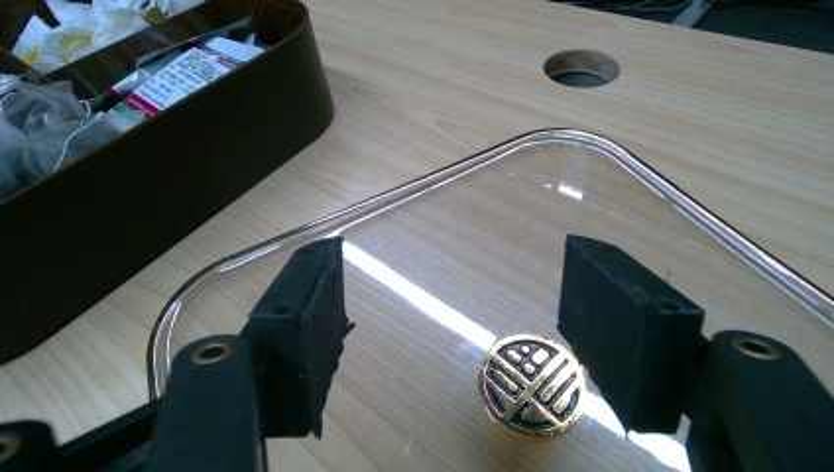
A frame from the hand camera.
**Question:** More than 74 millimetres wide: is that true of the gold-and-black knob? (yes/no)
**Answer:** no

